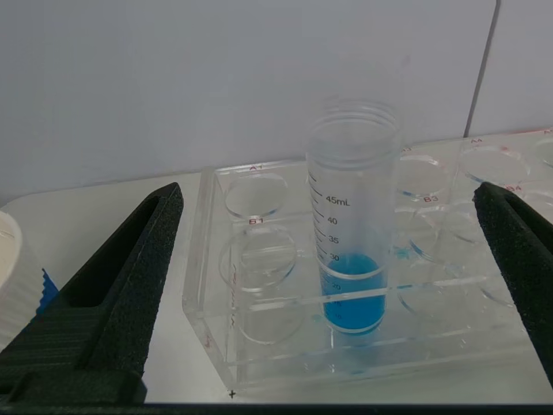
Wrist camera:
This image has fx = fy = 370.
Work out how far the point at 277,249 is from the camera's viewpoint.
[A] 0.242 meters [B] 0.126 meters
A
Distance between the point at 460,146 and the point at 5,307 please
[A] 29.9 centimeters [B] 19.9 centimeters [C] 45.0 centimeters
A
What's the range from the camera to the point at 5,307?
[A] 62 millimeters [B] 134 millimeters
B
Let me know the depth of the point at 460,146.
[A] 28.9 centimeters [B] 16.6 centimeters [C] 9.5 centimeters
A
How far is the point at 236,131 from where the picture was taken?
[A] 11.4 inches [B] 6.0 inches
A
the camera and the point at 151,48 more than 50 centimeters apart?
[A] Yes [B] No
B
